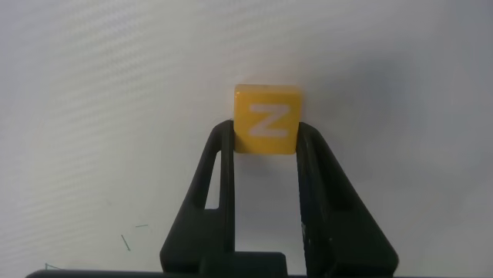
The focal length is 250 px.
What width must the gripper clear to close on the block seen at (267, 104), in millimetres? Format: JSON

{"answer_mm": 30}

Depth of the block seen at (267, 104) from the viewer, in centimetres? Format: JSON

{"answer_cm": 11.3}

